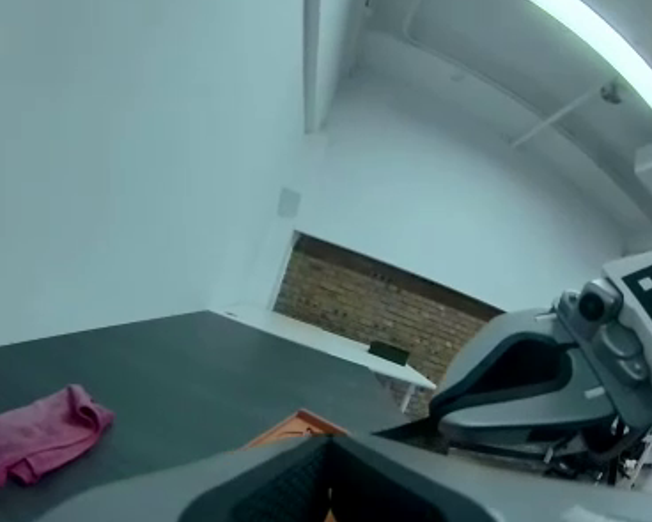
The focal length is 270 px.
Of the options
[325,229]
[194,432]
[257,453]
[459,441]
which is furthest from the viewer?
[325,229]

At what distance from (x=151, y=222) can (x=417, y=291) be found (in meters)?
1.844

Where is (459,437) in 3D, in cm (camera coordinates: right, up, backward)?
(7.1, -9.1, -11.2)

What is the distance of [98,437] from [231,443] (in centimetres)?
16.6

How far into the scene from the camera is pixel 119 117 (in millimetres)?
390

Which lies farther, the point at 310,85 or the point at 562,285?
the point at 562,285

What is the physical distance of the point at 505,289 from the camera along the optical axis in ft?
6.319

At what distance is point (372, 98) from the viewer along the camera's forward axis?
81.08 inches

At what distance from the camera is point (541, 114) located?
172.9 cm

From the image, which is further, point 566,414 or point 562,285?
point 562,285

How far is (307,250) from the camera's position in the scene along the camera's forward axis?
6.597ft

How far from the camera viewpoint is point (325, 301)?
77.42 inches

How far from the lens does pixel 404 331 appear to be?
1.969 meters

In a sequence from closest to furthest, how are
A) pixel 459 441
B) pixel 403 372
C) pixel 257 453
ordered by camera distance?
1. pixel 257 453
2. pixel 459 441
3. pixel 403 372

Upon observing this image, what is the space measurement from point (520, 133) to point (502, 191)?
1.951 feet

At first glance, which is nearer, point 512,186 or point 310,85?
point 310,85

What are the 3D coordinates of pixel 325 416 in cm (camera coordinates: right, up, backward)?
(-0.2, -30.7, -47.2)

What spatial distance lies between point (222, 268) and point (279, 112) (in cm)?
75.5

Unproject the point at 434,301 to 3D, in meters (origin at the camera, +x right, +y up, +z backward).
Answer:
(0.860, -0.304, -2.008)

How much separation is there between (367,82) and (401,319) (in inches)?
77.02

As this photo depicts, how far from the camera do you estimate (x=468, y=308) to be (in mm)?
2014

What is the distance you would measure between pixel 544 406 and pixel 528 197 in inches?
103.60

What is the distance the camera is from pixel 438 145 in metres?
2.037
